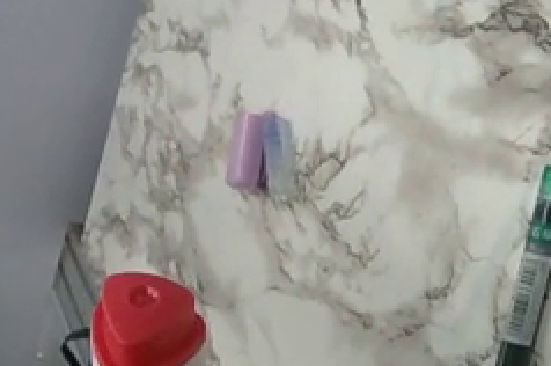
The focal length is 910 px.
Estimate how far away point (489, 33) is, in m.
0.34
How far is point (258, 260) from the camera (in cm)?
49.5
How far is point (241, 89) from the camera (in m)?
0.54
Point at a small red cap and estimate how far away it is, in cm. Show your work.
Position in the image: (144, 320)
Edges: (93, 331), (204, 331)
Size in pixels = 204 - 93 = 111 px
True size: about 1.2 cm
Distance from the camera = focal length * true size / size in pixels = 910 * 1.2 / 111 = 9.8 cm
